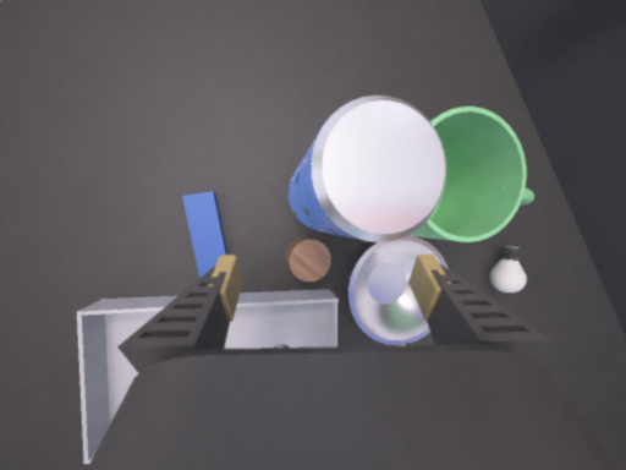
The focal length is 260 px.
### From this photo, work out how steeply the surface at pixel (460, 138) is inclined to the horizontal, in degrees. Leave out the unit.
90

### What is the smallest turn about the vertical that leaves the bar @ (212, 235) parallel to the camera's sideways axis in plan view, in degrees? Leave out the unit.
80

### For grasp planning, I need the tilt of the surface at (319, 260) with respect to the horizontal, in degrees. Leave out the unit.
0

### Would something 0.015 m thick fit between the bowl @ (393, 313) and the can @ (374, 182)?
yes

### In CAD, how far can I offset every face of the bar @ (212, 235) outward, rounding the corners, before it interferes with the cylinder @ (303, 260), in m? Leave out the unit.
0.049

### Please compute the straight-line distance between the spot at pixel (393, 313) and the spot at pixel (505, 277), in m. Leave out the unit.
0.114

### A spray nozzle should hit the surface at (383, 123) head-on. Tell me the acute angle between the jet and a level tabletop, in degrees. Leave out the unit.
90

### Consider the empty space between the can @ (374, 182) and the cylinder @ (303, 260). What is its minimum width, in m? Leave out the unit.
0.008

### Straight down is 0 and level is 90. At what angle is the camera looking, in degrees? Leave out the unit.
11

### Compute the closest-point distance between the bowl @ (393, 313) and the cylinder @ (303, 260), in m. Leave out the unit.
0.020

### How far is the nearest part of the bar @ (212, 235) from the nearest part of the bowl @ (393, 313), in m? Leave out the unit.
0.097

